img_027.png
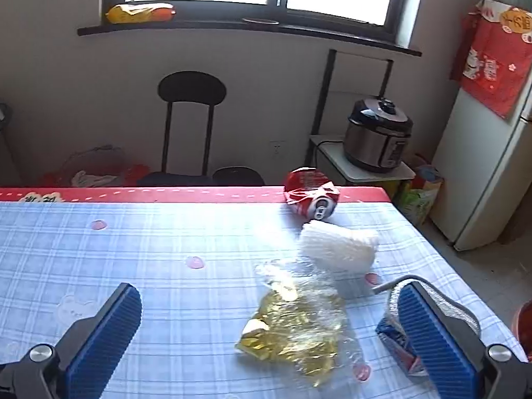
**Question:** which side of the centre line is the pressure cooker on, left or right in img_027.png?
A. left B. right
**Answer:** B.

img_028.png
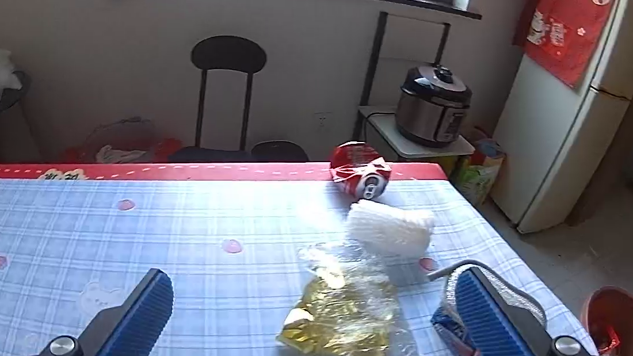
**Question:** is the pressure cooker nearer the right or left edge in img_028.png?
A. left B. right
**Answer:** B.

